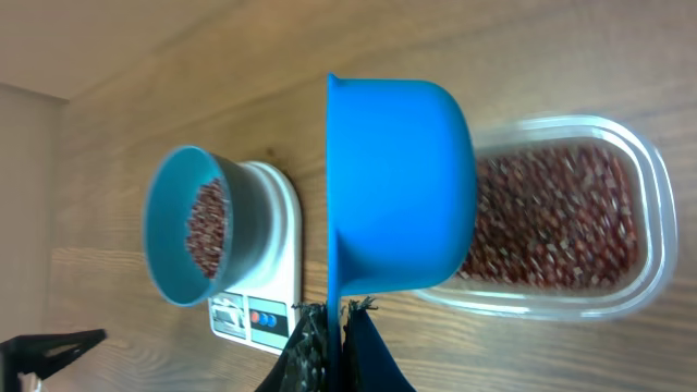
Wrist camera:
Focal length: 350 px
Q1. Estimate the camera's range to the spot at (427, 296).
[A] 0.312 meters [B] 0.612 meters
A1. [A]

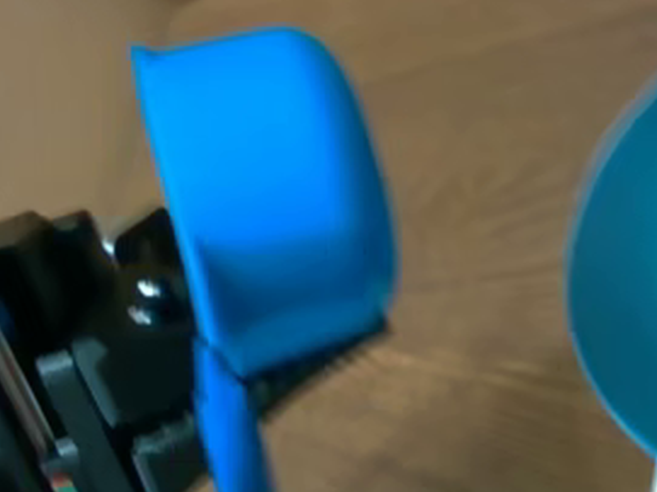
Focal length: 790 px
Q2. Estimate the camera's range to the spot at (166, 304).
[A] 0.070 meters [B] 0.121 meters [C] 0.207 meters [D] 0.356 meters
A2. [C]

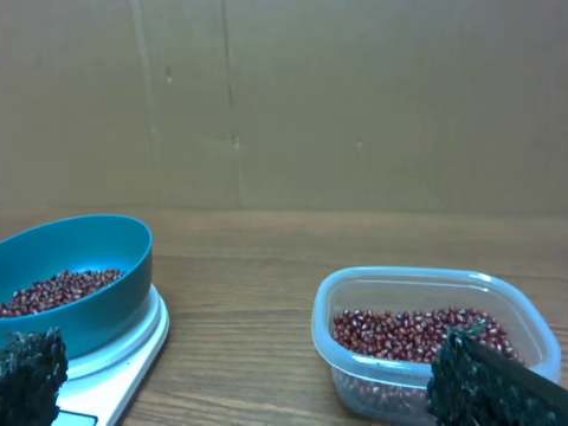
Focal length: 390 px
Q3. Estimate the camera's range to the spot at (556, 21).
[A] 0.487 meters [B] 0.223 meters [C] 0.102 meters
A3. [A]

